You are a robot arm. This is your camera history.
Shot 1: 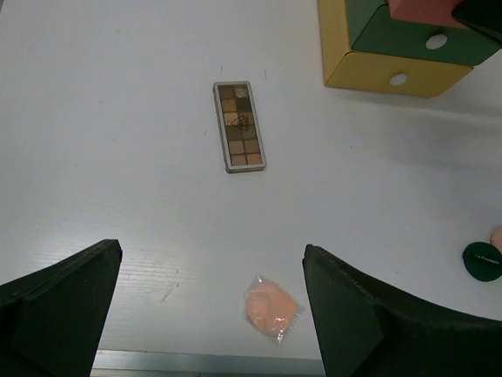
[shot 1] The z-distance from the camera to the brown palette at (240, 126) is 17.9 in.
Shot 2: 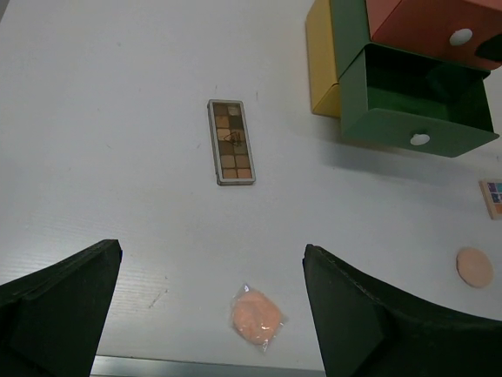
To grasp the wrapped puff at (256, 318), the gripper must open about 2.5 in.
